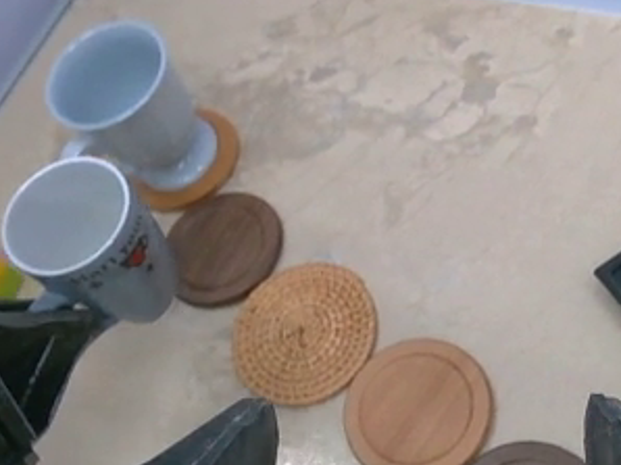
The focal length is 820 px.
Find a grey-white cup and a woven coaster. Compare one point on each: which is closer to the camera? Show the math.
Grey-white cup: at (80, 232), depth ≈ 44.4 cm
Woven coaster: at (303, 334), depth ≈ 52.4 cm
Comparison: 44.4 < 52.4
Closer to the camera: grey-white cup
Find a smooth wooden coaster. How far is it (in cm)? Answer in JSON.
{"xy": [419, 403], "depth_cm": 48.7}
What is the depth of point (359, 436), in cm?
48.6
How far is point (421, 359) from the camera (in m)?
0.50
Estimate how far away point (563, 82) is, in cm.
57.1
